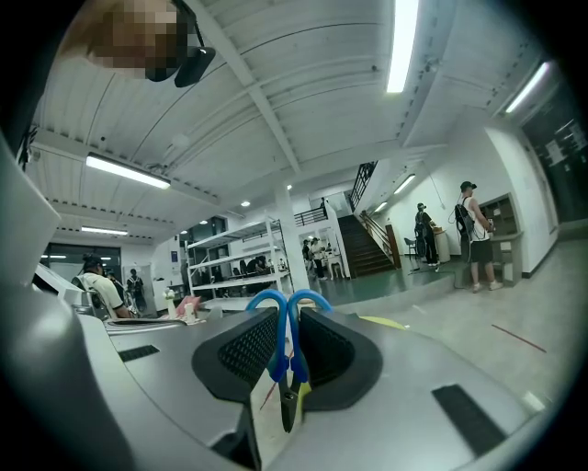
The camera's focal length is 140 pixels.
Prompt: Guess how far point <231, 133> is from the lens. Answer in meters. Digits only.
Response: 1.411

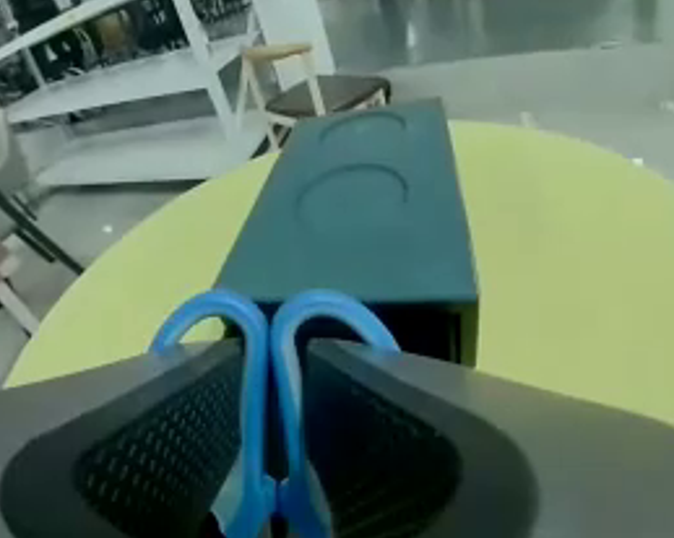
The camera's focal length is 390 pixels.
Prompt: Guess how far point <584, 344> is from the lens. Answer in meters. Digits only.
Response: 0.235

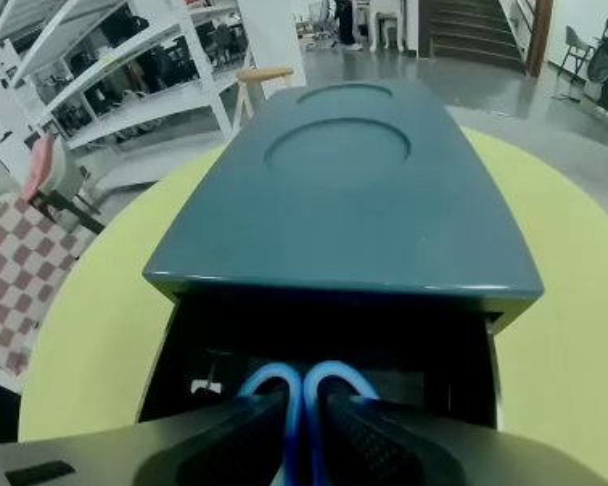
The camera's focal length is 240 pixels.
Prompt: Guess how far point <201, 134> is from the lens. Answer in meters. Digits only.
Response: 1.925

